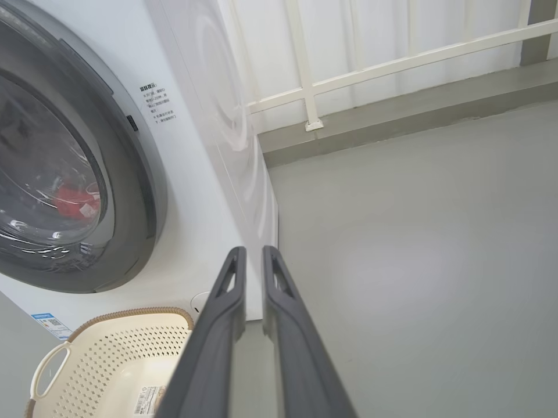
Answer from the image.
<question>Depth of point column 491, row 98 from the viewer? I need it in centimetres. Roughly is fine. Return JSON.</question>
<answer>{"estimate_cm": 115}</answer>
<question>What's the range from the camera to point column 90, row 337? I need it in centimetres. Roughly is fine. Return JSON.</question>
<answer>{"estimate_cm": 55}</answer>
<question>For point column 494, row 61 and point column 485, row 144, which is farther from the camera? Return JSON.</question>
<answer>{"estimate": "point column 494, row 61"}</answer>
<question>What's the distance to point column 543, row 218 from the camera position? I need it in centimetres. Roughly is fine. Return JSON.</question>
<answer>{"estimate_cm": 70}</answer>
<question>How far is point column 53, row 32 from where the picture was taken? I need it in centimetres. Roughly is fine. Return JSON.</question>
<answer>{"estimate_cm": 29}</answer>
<question>From this vantage point, how far off is point column 95, row 156? I need it in centimetres. Roughly is fine. Return JSON.</question>
<answer>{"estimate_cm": 35}</answer>
